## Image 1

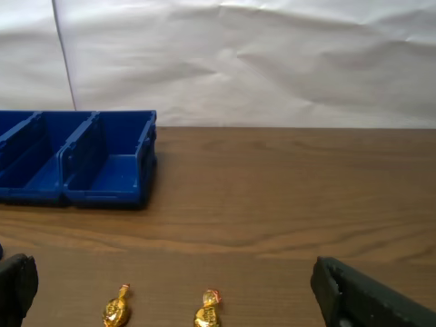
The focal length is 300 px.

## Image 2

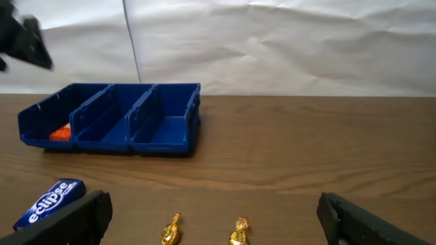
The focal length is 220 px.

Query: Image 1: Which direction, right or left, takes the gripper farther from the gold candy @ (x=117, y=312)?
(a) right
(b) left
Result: (a) right
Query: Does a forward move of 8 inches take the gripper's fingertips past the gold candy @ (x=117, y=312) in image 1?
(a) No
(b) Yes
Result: (b) Yes
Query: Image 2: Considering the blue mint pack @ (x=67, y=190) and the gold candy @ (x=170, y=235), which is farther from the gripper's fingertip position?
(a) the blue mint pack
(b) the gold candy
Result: (a) the blue mint pack
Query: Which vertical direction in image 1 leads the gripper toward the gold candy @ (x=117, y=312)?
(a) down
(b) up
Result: (a) down
